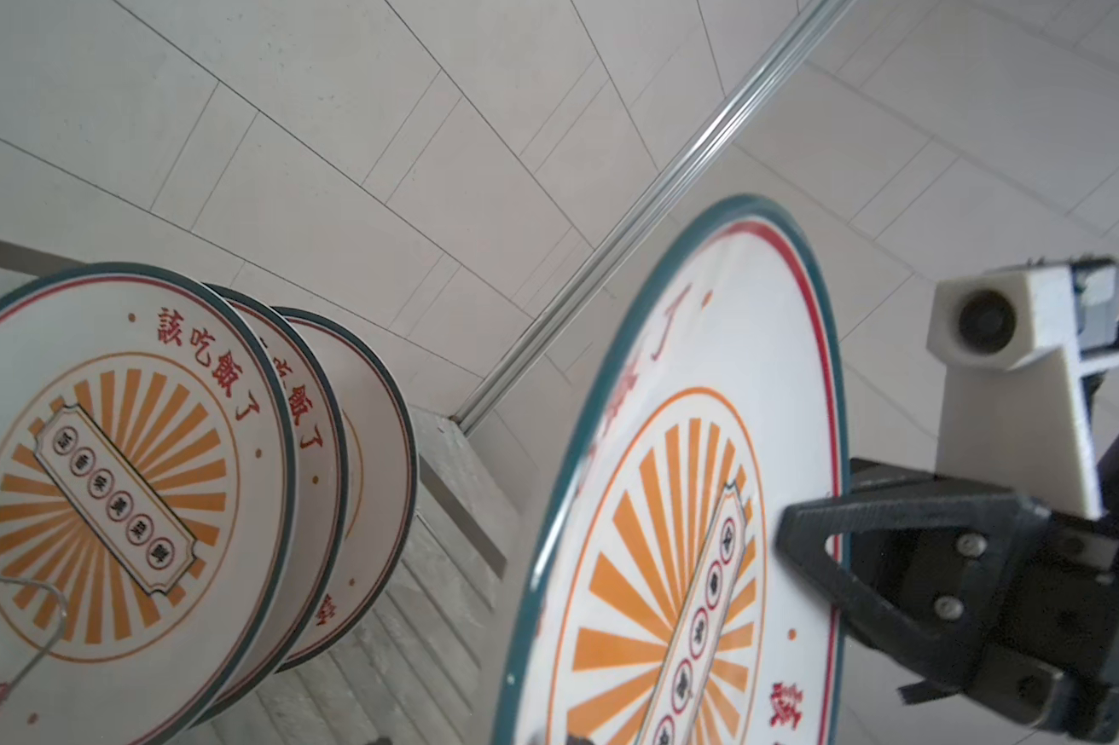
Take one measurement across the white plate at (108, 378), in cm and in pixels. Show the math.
Real size ~ 17.7 cm
Edges: (14, 292), (202, 709)
Apparent size = sqrt((202 - 14)**2 + (709 - 292)**2) = 457 px
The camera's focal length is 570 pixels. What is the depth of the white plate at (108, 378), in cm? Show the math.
Distance = focal length * real size / apparent size = 570 * 17.7 / 457 = 22.1 cm
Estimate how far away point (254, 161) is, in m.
0.521
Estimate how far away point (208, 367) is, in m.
0.224
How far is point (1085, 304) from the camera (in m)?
0.191
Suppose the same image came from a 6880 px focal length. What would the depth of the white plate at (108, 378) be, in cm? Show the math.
Distance = focal length * real size / apparent size = 6880 * 17.7 / 457 = 266.5 cm
